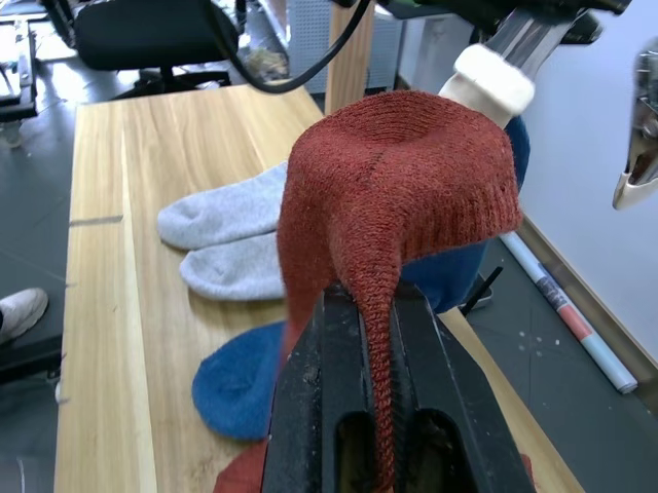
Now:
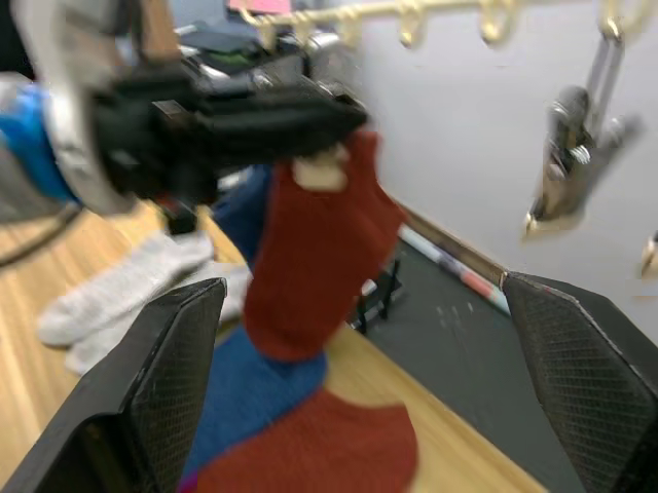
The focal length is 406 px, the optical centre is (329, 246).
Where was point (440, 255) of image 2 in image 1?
[543, 276]
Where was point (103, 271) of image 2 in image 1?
[230, 185]
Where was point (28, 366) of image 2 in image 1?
[143, 256]
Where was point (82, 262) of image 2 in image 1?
[212, 169]
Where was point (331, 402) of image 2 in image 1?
hidden
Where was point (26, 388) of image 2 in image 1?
[137, 278]
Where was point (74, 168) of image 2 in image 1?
moved
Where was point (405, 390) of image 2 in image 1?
[529, 437]
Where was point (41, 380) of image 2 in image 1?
[152, 275]
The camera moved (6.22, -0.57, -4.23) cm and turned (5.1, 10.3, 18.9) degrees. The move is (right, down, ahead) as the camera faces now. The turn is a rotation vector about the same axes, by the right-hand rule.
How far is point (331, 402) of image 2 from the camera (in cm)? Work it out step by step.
Same point in image 1: hidden, so can't triangulate
Estimated depth ~ 31.1 cm
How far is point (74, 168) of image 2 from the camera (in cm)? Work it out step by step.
Same point in image 1: it moved, so can't triangulate
Estimated depth ~ 14.9 cm
